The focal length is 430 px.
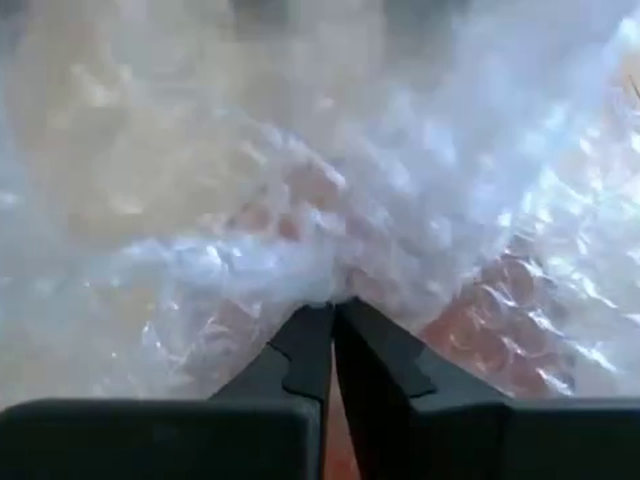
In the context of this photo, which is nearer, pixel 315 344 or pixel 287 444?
pixel 287 444

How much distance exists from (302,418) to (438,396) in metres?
0.03

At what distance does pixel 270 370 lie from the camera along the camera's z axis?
0.214 feet

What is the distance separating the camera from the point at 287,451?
0.118 feet

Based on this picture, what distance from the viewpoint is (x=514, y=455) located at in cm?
3.8

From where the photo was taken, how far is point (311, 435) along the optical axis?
0.04 meters

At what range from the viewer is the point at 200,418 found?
0.113ft

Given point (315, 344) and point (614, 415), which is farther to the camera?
point (315, 344)

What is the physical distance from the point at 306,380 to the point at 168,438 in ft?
0.10

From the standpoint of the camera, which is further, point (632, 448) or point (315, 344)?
point (315, 344)

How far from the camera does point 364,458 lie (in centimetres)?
7.7

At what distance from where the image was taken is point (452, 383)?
6.3cm

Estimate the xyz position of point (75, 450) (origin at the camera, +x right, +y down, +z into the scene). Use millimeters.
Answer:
(-20, 18, 35)

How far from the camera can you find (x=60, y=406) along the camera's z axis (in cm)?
3.4

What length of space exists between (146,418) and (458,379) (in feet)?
0.15

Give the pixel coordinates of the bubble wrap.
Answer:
(323, 288)

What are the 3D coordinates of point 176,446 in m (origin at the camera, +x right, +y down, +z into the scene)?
(-0.012, 0.017, 0.035)

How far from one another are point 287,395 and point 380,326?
1.20 inches
